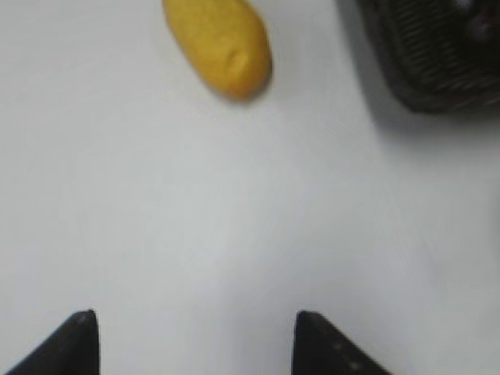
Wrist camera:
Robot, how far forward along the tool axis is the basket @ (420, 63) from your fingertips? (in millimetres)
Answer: 217 mm or so.
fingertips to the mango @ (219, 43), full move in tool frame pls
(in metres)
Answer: The TCP reaches the mango @ (219, 43) after a tool-frame translation of 0.020 m to the right, 0.063 m up and 0.254 m forward.
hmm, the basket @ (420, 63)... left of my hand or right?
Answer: Right for the basket @ (420, 63).
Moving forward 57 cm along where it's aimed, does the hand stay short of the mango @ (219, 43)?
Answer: no
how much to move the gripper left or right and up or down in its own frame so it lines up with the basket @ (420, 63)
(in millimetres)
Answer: Move 143 mm to the right and 52 mm up.
